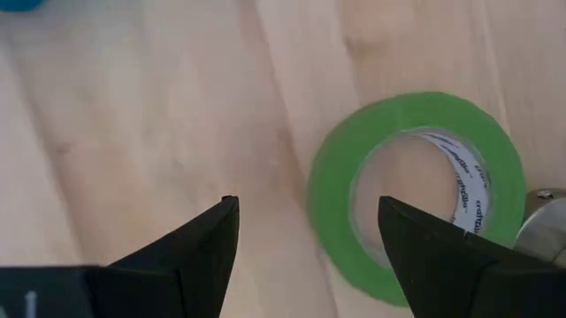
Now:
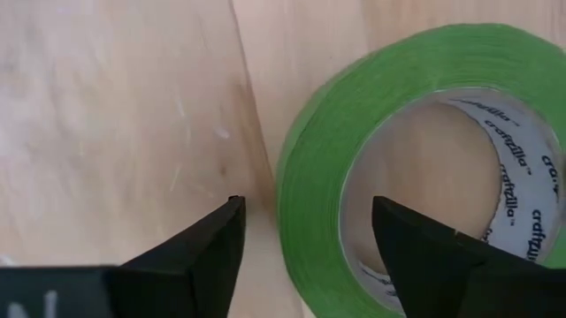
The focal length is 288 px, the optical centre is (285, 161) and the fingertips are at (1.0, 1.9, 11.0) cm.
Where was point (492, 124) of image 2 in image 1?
[445, 146]
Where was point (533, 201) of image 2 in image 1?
[475, 195]
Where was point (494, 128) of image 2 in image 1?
[447, 149]
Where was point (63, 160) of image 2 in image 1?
[175, 183]
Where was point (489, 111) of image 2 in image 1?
[440, 139]
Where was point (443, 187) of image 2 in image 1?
[418, 189]
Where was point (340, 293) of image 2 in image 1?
[353, 255]
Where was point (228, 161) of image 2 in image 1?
[277, 180]
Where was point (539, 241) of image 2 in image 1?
[480, 220]
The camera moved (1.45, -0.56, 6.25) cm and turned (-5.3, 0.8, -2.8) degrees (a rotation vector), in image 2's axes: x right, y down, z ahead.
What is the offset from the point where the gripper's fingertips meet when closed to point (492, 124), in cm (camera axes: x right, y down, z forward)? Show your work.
In image 1: (445, 146)
Lens distortion: small
Without the rotation = (445, 146) rotated by (5.3, -0.8, 2.8) degrees = (442, 127)
Parallax in x = 442 - 492 = -50 px
Pixels from centre = 442 - 285 = 157 px
Depth = (focal length · move right - pixels from centre · move ahead) / parallax = (288 · 1.45 - 157 · 6.25) / (-50) = (417.6 - 981.25) / (-50) = -563.65 / (-50) = 11.3 cm
Right of the camera = (x - centre x) · depth / focal length = (492 - 285) · 11.3 / 288 = 8.1 cm
Down from the camera = (y - centre y) · depth / focal length = (124 - 161) · 11.3 / 288 = -1.5 cm
From the fingertips = (right, down, depth) - fingertips = (8.1, -1.5, 11.3) - (1.0, 1.9, 11.0) = (7.1, -3.4, 0.3) cm
Between the fingers? no
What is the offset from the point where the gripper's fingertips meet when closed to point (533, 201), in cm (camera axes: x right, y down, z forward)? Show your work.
In image 1: (475, 195)
Lens distortion: small
Without the rotation = (475, 195) rotated by (5.3, -0.8, 2.8) degrees = (467, 177)
Parallax in x = 467 - 533 = -66 px
Pixels from centre = 467 - 285 = 182 px
Depth = (focal length · move right - pixels from centre · move ahead) / parallax = (288 · 1.45 - 182 · 6.25) / (-66) = (417.6 - 1137.5) / (-66) = -719.9 / (-66) = 10.9 cm
Right of the camera ≈ 9.6 cm
Down from the camera ≈ 1.5 cm
From the fingertips = (right, down, depth) - fingertips = (9.6, 1.5, 10.9) - (1.0, 1.9, 11.0) = (8.6, -0.4, -0.1) cm
Between the fingers? no
